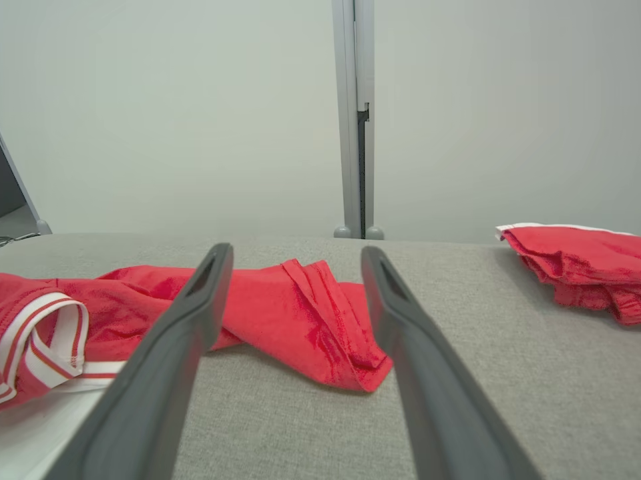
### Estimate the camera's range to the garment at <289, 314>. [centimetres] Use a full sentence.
The camera is separated from the garment at <289, 314> by 24.2 cm.

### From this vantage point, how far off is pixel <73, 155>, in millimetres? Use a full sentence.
From the lens, pixel <73, 155> is about 804 mm away.

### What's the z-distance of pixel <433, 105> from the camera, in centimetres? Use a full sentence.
The range from the camera to pixel <433, 105> is 57.4 cm.

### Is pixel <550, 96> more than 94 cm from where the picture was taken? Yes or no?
No

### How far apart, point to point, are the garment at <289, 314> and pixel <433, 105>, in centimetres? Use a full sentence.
Pixel <433, 105> lies at a distance from the garment at <289, 314> of about 49.3 cm.

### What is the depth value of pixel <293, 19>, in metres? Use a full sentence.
The camera sees pixel <293, 19> at a depth of 0.556 m.

